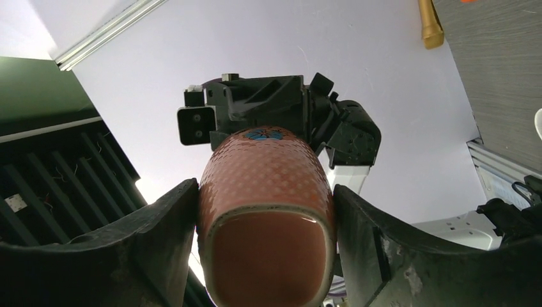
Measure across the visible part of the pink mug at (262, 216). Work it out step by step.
True span ≈ 5.7 cm
Endpoints: (199, 216), (333, 216)
Span in pixels = 333 - 199 = 134 px
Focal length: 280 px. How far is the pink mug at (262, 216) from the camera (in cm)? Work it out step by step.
Distance from the camera = focal length * true span / span in pixels = 280 * 5.7 / 134 = 11.9 cm
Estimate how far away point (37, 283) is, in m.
0.049
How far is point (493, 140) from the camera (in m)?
0.624
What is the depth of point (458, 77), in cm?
70.9
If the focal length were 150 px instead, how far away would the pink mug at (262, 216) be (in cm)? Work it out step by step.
Distance from the camera = focal length * true span / span in pixels = 150 * 5.7 / 134 = 6.4 cm
